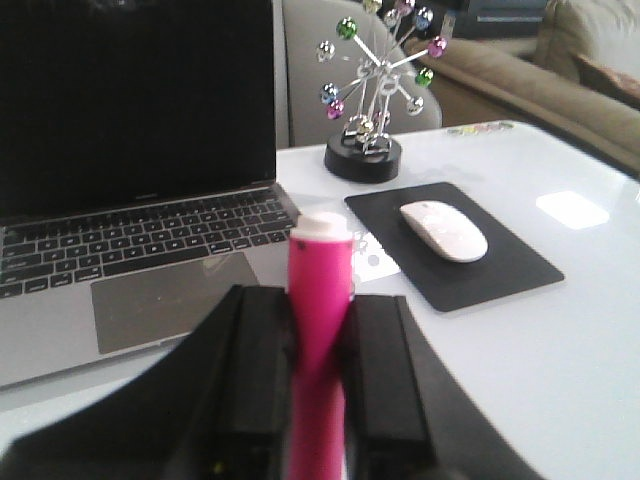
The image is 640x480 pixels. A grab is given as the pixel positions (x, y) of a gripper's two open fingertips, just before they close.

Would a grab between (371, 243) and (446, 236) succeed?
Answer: No

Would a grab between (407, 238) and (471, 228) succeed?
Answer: Yes

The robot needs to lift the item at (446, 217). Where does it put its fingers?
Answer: [[421, 254], [492, 250]]

